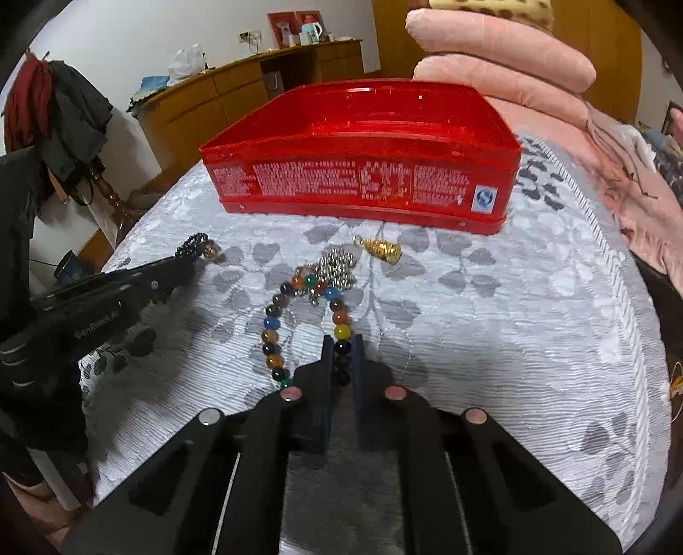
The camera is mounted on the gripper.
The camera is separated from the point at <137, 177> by 130.0 cm.
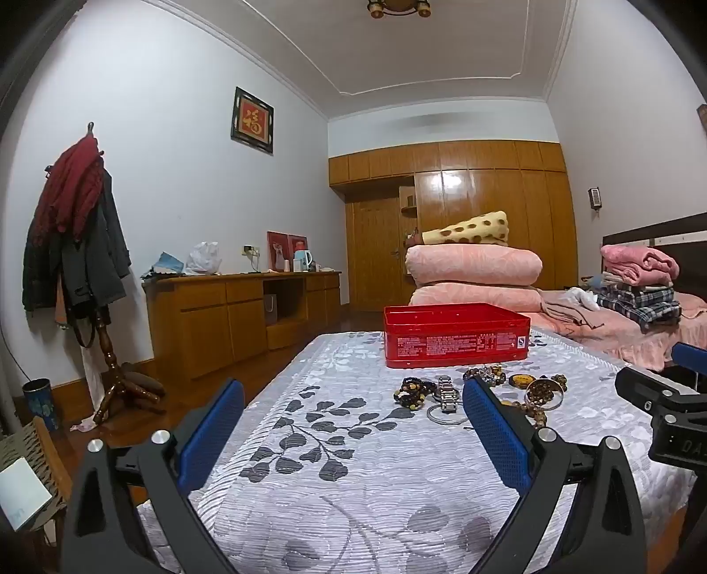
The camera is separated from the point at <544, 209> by 283.7 cm.
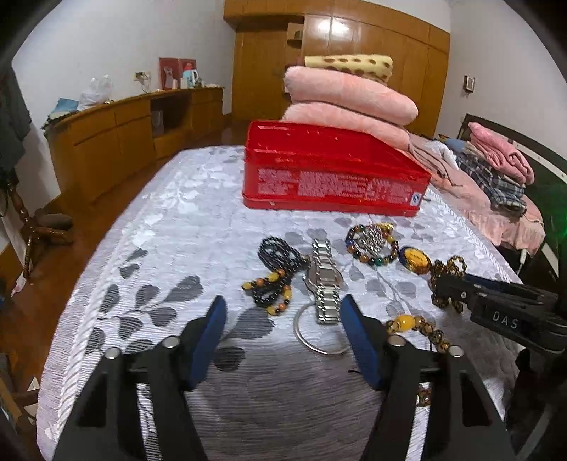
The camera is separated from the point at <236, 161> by 36.0 cm.
